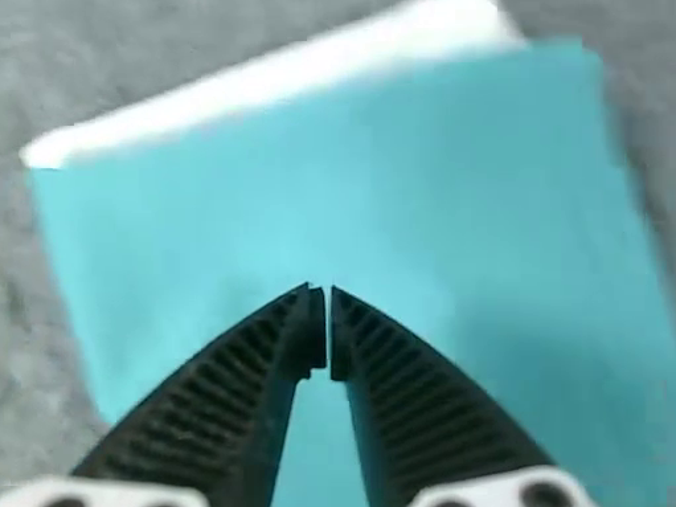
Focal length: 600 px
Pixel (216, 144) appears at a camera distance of 199 mm.
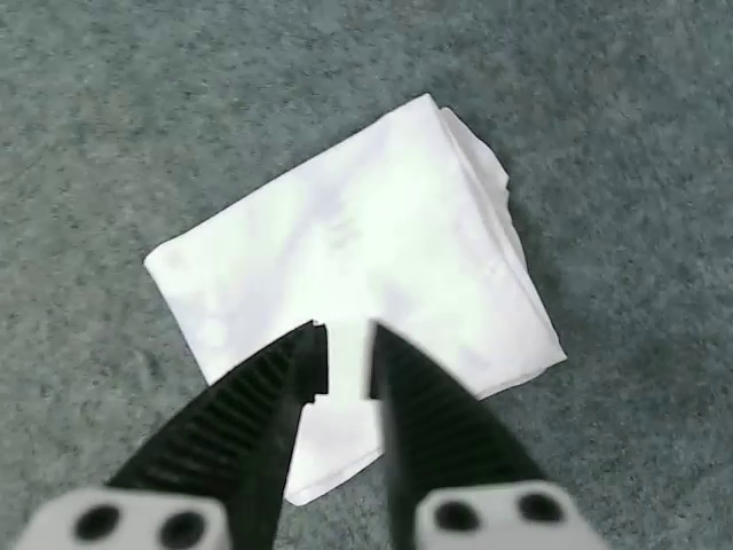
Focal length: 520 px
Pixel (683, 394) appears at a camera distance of 253 mm.
